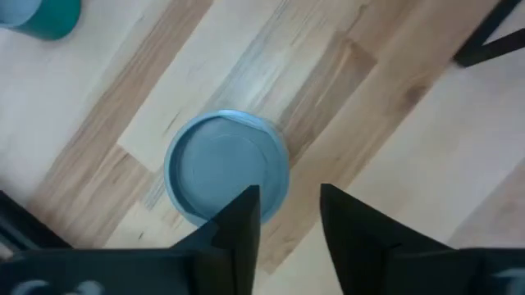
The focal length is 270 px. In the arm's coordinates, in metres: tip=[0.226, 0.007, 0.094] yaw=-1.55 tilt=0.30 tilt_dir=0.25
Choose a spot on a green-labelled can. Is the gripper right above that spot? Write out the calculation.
Green-labelled can: pixel (44, 19)
Where the gripper would land: (287, 165)
Error right in the image ≈ -0.187 m
Error up in the image ≈ 0.114 m
Image right, in the arm's axes = (cos(yaw), sin(yaw)) = (cos(-1.55), sin(-1.55)) = (0.021, -1.000)
Image up, in the arm's axes = (-sin(yaw), cos(yaw)) = (1.000, 0.021)
Move = error right × image right + error up × image up = -0.187 × (0.021, -1.000) + 0.114 × (1.000, 0.021) = (0.110, 0.189) m
Target = tip + move = (0.226, 0.007) + (0.110, 0.189) = (0.336, 0.196) m
Distance to move = √(0.110² + 0.189²) = 0.219 m
Lined up (within 0.02 m)? 0.219 ≥ 0.02, so no
